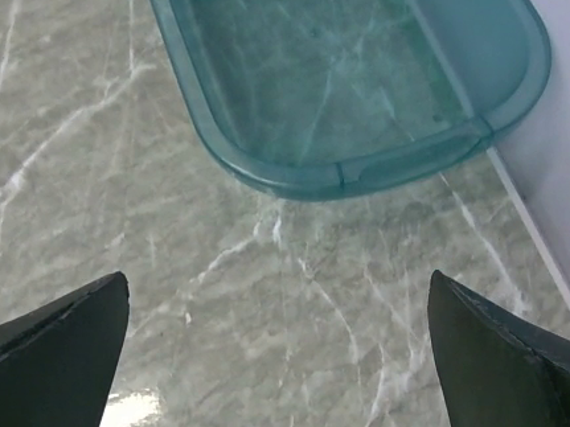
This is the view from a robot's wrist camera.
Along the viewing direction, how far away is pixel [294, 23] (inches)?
18.7
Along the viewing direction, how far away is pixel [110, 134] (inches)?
17.2
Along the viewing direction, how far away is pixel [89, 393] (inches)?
4.8
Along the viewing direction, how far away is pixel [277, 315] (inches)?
14.6
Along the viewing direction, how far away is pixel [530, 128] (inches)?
15.9
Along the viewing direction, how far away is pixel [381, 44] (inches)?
18.1
